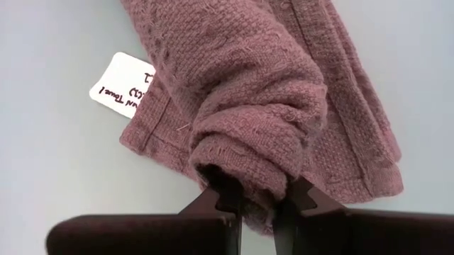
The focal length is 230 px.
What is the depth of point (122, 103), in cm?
16.2
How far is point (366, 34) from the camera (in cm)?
13.7
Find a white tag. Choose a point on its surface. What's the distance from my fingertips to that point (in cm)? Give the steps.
Where the fingertips would meet: at (251, 167), depth ≈ 10.9 cm
White tag: at (118, 91), depth ≈ 16.3 cm
Ahead = object depth - fingertip depth = 16.3 - 10.9 = 5.4 cm
Right of the fingertips ≈ -8.9 cm
Down from the fingertips ≈ -4.5 cm
Total distance = √(ahead² + right² + down²) = √(5.4² + (-8.9)² + (-4.5)²) = 11.3 cm
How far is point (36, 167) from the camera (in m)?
0.17
